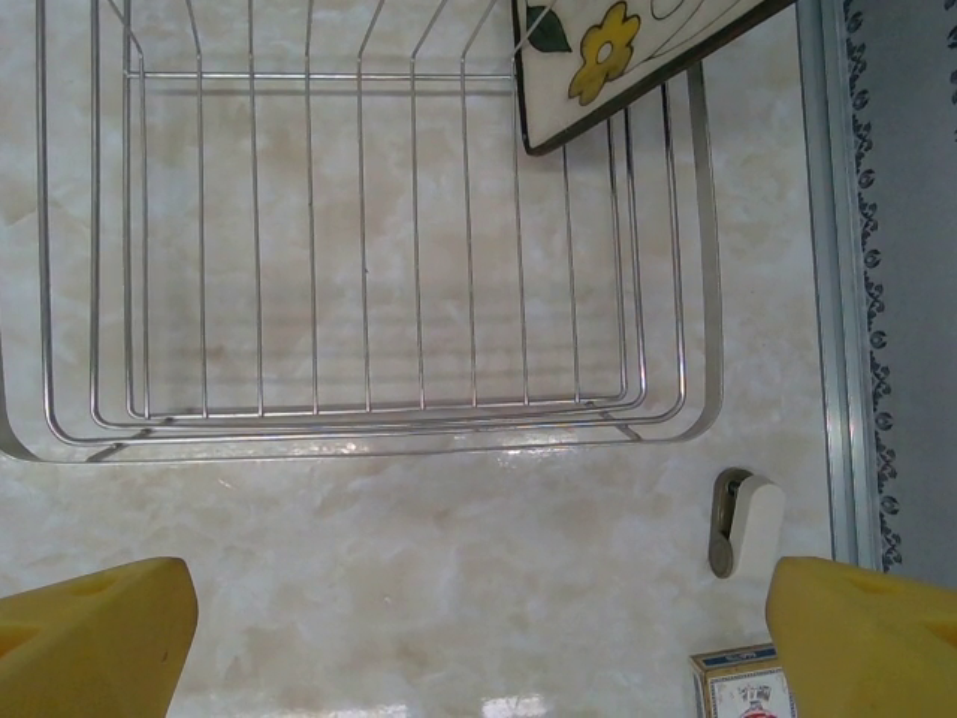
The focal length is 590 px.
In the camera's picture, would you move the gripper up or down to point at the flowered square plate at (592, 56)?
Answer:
Up.
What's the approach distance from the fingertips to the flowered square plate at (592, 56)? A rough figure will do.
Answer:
Looks like 270 millimetres.
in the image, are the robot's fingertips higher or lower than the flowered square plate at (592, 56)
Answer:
The robot's fingertips are lower in the image.
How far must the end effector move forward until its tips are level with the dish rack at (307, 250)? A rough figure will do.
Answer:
About 284 millimetres.
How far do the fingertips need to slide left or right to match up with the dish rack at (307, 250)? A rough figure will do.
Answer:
That's 104 millimetres to the left.
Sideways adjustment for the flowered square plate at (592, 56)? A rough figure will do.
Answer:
Something like 59 millimetres to the right.
